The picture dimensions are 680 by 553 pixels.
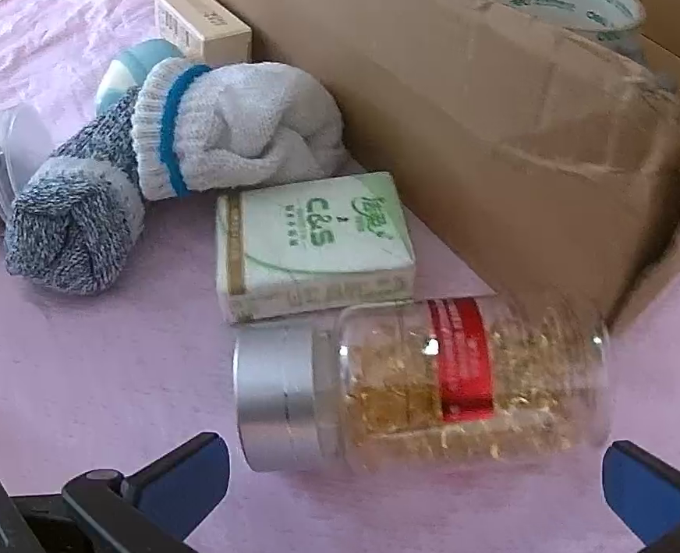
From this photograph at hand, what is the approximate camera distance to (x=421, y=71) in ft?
0.51

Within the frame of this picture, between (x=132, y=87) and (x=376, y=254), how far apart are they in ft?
0.40

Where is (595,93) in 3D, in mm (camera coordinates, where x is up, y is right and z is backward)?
(39, 52, -108)

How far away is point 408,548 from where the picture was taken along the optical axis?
143 millimetres

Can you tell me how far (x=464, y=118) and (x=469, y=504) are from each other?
0.11 m

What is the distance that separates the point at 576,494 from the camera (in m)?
0.15

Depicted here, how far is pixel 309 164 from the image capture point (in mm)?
203

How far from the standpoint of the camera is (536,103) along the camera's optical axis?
0.12 metres

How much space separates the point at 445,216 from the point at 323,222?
4.1cm

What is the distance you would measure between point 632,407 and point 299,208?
0.13 m

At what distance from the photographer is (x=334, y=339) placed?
14.0cm

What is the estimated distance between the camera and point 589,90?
10.9cm

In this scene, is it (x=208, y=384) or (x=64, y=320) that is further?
(x=64, y=320)

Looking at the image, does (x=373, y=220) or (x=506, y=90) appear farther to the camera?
(x=373, y=220)

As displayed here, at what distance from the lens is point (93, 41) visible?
33.4cm

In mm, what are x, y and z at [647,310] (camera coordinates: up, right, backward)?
(-11, 108, -184)

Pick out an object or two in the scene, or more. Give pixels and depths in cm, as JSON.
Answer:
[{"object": "cardboard box", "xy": [516, 101], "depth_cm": 13.0}, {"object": "gold-flake jar", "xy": [430, 386], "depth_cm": 13.2}]

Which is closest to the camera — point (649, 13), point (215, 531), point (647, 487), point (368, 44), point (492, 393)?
point (647, 487)
